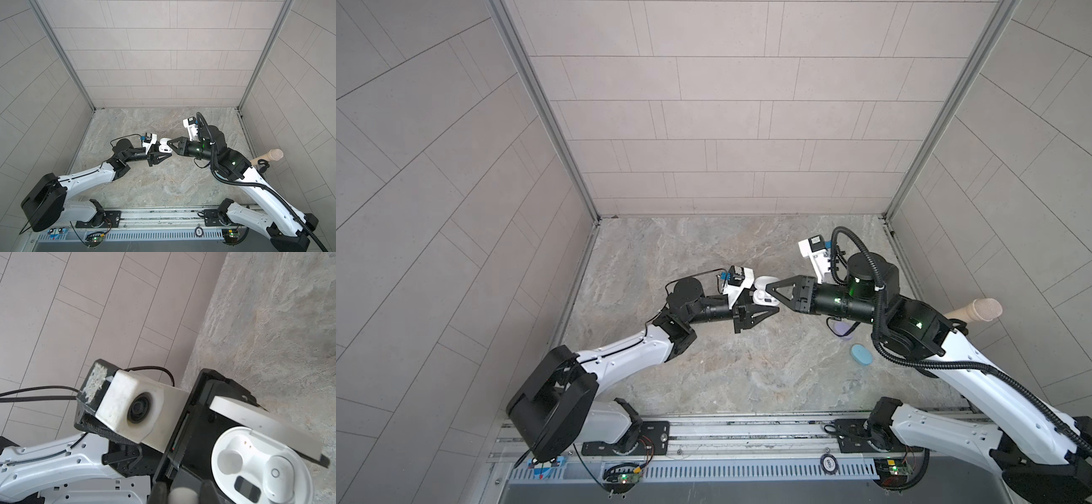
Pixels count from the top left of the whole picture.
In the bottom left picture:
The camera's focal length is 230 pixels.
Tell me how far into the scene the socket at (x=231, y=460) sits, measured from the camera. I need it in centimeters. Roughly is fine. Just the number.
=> 14
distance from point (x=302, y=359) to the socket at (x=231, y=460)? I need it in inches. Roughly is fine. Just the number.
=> 15
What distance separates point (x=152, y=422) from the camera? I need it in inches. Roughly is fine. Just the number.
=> 6
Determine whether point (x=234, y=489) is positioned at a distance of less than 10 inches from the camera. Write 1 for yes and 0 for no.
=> 1
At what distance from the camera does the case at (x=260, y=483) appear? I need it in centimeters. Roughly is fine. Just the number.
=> 13
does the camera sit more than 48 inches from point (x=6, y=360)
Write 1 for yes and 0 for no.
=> 0
